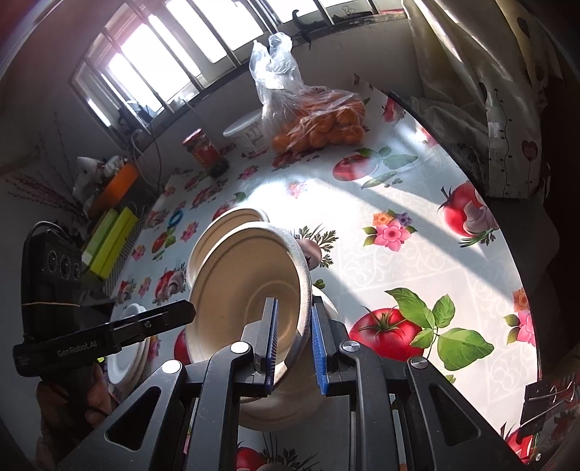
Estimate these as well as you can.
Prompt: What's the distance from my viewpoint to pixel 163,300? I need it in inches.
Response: 14

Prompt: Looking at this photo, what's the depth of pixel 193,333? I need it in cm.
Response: 17

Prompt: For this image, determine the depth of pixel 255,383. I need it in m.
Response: 0.07

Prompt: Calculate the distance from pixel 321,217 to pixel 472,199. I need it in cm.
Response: 19

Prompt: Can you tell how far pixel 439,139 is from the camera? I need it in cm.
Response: 35

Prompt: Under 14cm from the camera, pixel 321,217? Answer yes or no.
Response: No

